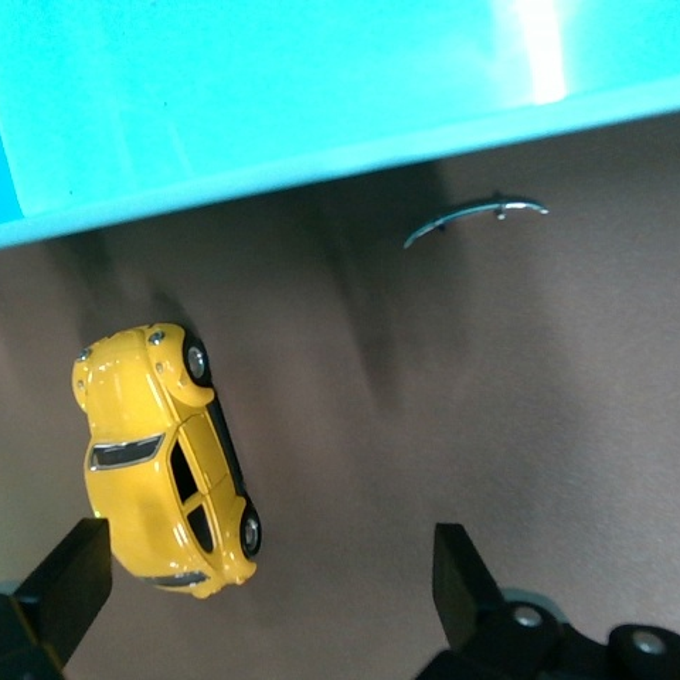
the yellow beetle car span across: 5 centimetres
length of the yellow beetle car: 10 centimetres
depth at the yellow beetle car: 18 centimetres
